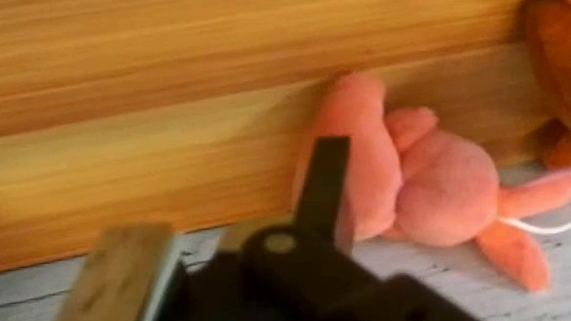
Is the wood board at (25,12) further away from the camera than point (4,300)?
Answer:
no
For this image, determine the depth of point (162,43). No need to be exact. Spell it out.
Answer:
two hundred sixteen millimetres
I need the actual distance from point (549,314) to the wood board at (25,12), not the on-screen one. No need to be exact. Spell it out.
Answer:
one hundred sixty millimetres
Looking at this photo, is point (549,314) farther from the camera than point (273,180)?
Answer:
no
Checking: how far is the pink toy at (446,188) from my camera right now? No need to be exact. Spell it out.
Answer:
two hundred twenty-one millimetres
